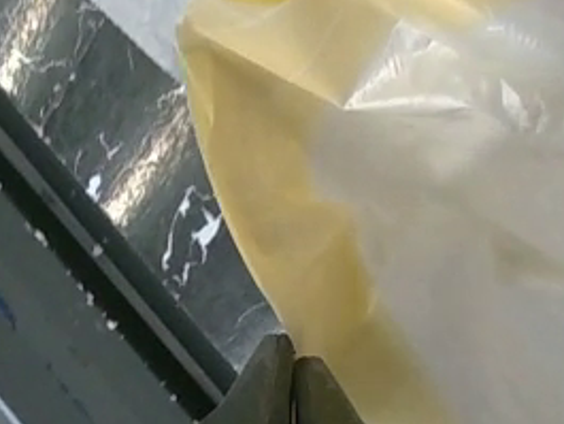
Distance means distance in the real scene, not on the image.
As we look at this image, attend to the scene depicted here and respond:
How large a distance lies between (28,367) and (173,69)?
0.201 m

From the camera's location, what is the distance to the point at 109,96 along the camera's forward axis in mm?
310

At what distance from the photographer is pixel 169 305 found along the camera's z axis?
33.9 cm

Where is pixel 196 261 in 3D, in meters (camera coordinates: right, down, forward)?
(-0.032, 0.019, 0.317)

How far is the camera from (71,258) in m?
0.364

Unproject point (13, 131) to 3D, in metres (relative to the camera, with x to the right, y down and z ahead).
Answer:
(-0.112, -0.033, 0.352)

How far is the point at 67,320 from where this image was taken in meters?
0.379

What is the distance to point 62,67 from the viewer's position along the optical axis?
1.043ft

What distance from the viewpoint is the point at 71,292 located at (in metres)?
0.370

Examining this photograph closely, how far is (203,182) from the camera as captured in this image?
0.299 meters

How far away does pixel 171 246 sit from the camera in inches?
12.69

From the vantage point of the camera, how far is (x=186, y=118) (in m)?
0.292

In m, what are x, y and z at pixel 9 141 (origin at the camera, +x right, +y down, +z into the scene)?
(-0.115, -0.029, 0.356)
